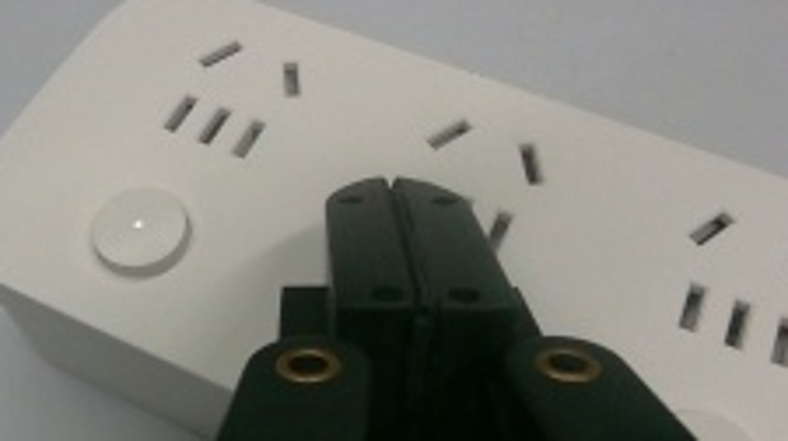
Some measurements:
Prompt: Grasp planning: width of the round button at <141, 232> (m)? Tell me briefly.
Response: 0.015 m

